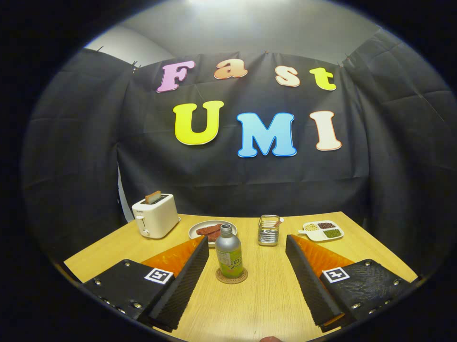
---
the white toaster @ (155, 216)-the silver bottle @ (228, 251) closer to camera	the silver bottle
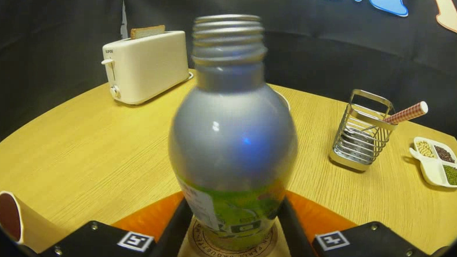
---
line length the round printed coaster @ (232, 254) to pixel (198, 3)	808 mm
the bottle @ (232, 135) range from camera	66 mm
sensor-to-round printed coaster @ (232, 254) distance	134 mm
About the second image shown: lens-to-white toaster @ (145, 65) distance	392 mm
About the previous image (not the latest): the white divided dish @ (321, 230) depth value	464 mm
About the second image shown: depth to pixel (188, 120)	72 mm
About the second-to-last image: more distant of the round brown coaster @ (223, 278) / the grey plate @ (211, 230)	the grey plate
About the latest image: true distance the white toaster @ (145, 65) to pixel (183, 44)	157 mm
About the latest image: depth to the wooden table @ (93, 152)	270 mm
